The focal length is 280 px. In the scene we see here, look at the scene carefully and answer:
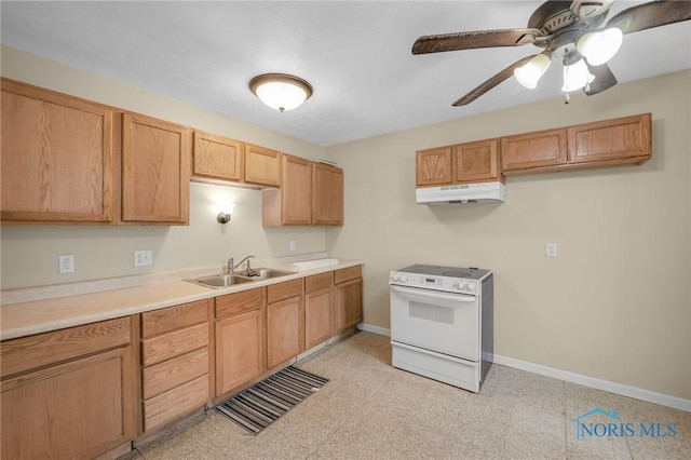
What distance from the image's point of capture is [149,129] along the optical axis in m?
2.12

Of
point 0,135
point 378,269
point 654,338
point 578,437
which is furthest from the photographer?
point 378,269

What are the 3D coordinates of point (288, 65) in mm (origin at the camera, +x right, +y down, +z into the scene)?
(-411, -1193, 2053)

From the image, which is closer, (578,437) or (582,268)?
(578,437)

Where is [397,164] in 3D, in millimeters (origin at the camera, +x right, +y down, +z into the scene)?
(654, -815, 3535)

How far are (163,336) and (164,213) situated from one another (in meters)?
0.93

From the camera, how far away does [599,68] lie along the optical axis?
158 cm

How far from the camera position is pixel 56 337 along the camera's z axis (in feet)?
4.79

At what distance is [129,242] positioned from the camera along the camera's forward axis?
7.48 ft

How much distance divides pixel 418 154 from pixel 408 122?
1.53 ft

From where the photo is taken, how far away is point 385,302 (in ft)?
11.9

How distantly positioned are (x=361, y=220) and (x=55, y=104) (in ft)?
9.77

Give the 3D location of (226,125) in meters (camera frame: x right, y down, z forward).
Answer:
(-1.24, -1.08, 2.94)

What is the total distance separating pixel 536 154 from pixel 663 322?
5.34 feet

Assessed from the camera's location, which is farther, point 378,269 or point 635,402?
point 378,269

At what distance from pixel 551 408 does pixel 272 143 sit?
3691 millimetres

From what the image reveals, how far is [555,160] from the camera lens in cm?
238

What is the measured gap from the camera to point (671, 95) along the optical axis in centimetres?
219

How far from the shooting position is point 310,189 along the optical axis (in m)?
3.51

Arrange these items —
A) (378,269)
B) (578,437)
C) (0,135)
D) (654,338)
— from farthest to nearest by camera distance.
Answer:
(378,269)
(654,338)
(578,437)
(0,135)

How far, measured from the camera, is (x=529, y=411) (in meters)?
2.16

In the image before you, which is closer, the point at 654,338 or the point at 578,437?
the point at 578,437

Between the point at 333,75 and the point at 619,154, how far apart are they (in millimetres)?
2264
